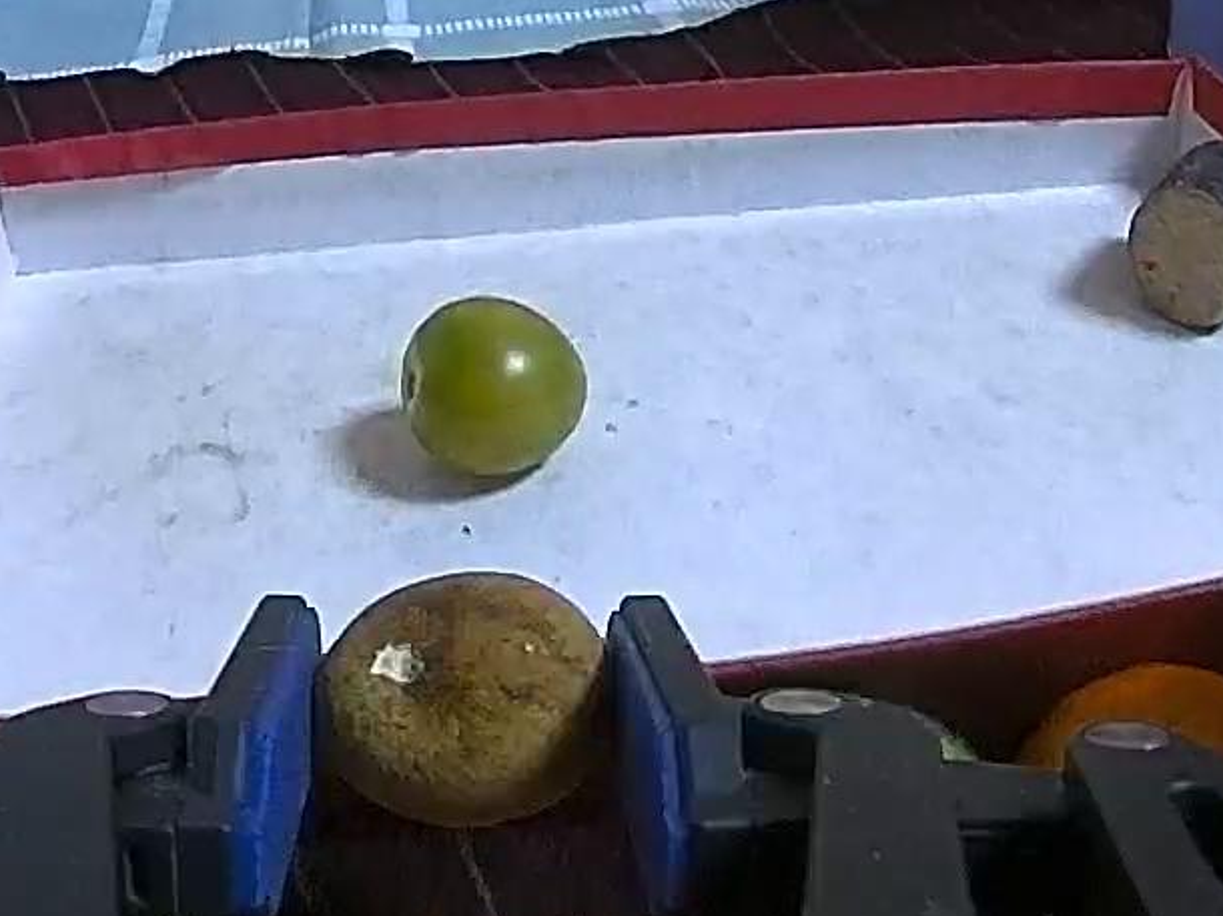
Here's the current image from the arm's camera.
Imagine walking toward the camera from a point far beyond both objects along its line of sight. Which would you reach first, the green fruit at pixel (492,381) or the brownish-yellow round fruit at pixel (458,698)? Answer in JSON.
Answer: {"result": "the green fruit"}
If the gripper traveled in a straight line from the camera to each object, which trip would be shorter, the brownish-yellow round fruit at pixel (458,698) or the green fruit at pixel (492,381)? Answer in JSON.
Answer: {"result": "the brownish-yellow round fruit"}
